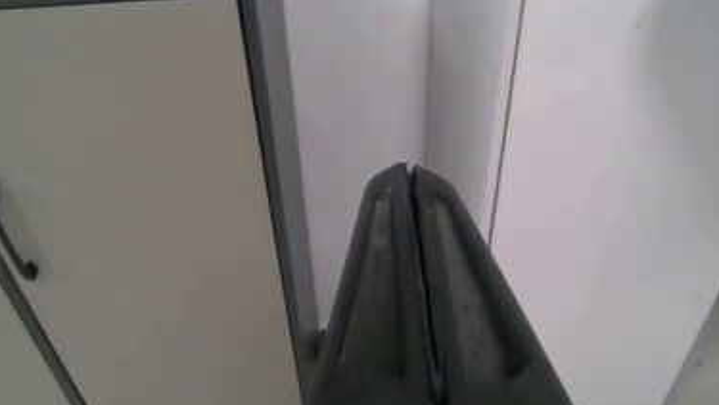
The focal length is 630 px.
Operator: If I'm looking through this camera, how far away is the spot at (183, 70)?
Robot: 45.8 cm or so.
Operator: Estimate the camera's range to the spot at (394, 116).
Robot: Looks like 81.4 cm.
Operator: Quick one: depth of the spot at (257, 45)?
Robot: The spot at (257, 45) sits about 44.8 cm away.
Operator: Give the depth of the spot at (649, 141) relative to the camera.
Robot: 51.7 cm, roughly.
